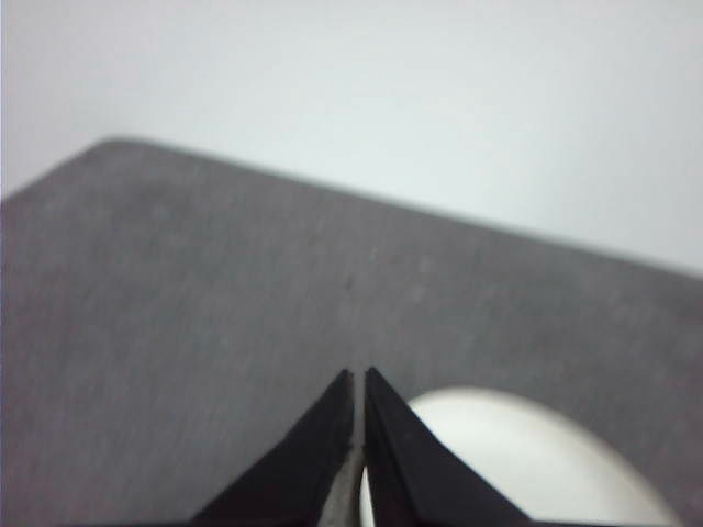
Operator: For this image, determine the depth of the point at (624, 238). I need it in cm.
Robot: 80.6cm from the camera.
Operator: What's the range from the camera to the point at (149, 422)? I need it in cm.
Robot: Roughly 31.1cm.
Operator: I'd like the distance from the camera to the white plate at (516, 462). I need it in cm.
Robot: It's 36.3cm away.
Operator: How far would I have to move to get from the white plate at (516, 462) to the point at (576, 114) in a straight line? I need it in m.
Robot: Straight line: 0.528m.
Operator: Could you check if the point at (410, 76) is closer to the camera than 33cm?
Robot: No.
